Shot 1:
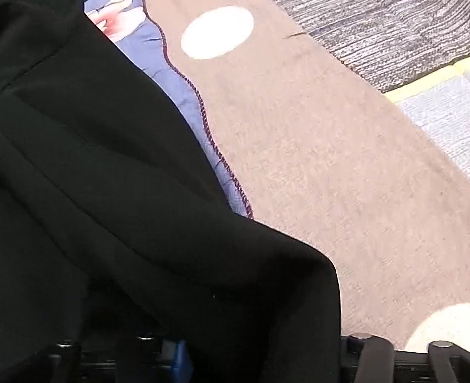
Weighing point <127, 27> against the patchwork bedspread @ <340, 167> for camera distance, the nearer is the patchwork bedspread @ <340, 167>.
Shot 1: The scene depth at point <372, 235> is 187 millimetres.
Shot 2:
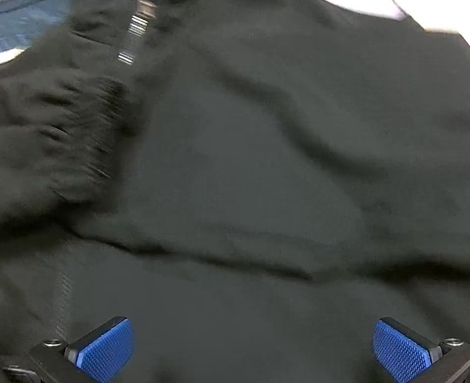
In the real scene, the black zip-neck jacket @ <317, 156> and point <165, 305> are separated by 129 millimetres, point to point.
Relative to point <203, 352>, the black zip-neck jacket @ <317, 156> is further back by 40 millimetres.
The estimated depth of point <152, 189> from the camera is 245 millimetres.
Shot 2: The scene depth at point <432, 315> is 169 millimetres.
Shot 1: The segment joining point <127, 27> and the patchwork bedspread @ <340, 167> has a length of 285 millimetres.
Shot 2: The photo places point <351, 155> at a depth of 216 millimetres.
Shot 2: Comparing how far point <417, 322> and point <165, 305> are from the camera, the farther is point <165, 305>.
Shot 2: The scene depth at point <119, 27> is 345 millimetres.
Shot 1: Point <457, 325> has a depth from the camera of 152 millimetres.
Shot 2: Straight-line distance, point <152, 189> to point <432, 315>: 189 millimetres.
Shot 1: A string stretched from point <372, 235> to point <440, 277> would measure 43 millimetres.
